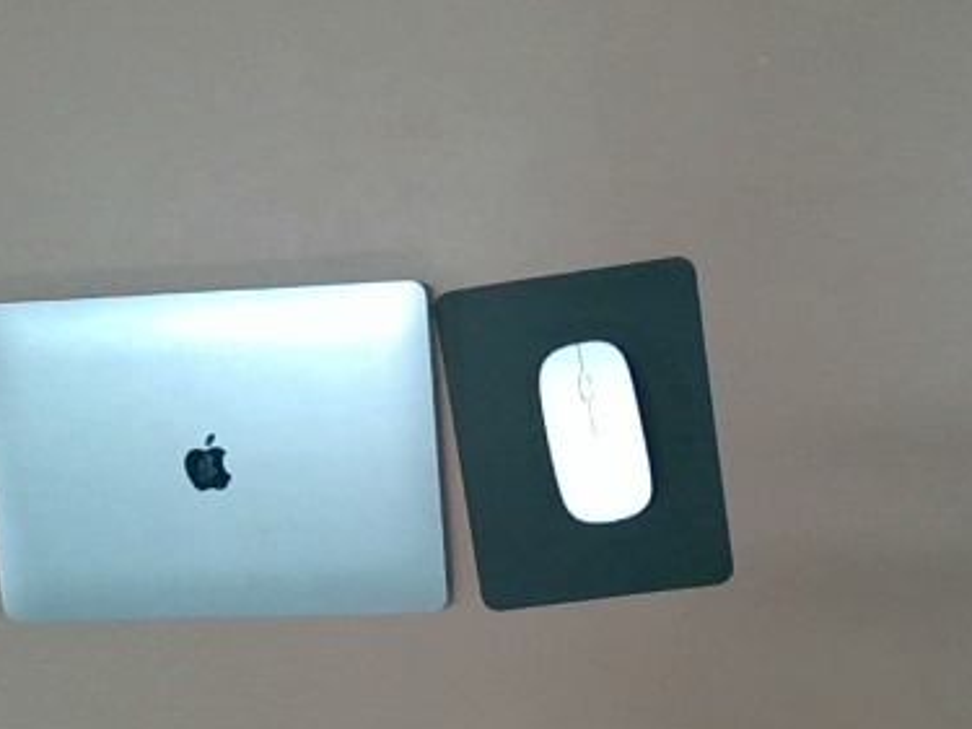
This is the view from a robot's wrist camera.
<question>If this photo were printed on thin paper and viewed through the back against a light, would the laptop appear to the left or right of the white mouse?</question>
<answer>Right.</answer>
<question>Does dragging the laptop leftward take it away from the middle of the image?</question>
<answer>Yes.</answer>
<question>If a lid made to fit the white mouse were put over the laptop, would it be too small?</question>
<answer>Yes.</answer>
